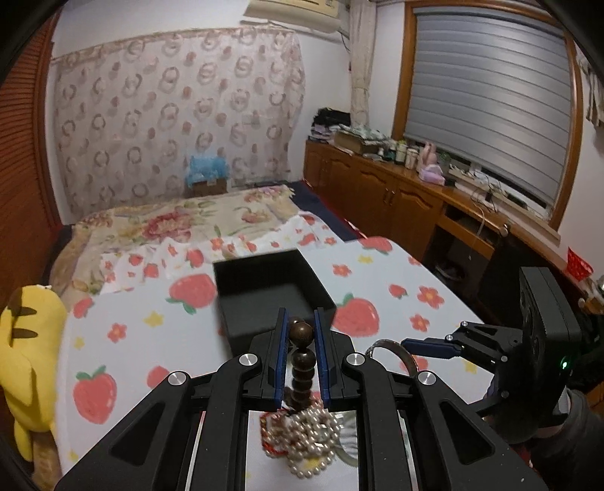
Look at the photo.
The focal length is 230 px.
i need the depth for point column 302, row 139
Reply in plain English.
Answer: The camera is separated from point column 302, row 139 by 212.2 centimeters.
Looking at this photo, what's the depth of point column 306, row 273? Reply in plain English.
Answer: From where the picture was taken, point column 306, row 273 is about 32.6 centimeters away.
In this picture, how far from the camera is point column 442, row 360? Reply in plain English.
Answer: Point column 442, row 360 lies at roughly 26.3 centimeters from the camera.
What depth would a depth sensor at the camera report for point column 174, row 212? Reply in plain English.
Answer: The distance from the camera to point column 174, row 212 is 111.1 centimeters.
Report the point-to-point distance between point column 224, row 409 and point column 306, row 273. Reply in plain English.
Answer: Taking depth into account, point column 224, row 409 and point column 306, row 273 are 27.3 centimeters apart.
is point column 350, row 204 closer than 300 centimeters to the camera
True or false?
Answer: True
